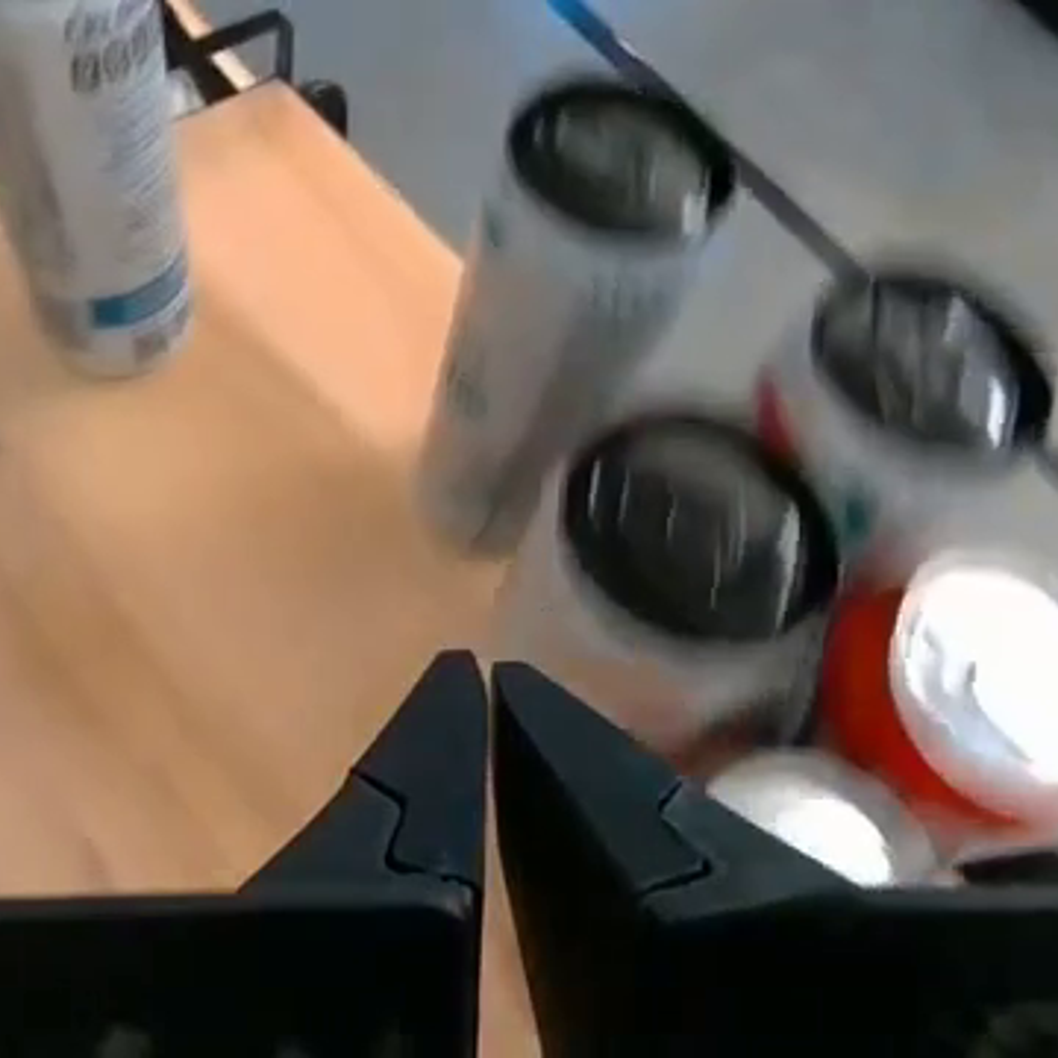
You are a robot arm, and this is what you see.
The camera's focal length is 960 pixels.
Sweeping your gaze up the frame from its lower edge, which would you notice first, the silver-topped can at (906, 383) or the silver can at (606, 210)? the silver-topped can
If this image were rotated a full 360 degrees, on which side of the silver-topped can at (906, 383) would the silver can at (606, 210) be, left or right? left
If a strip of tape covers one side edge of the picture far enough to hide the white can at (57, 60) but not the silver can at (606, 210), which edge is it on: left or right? left
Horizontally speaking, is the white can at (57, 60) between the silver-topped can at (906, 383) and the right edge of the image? no
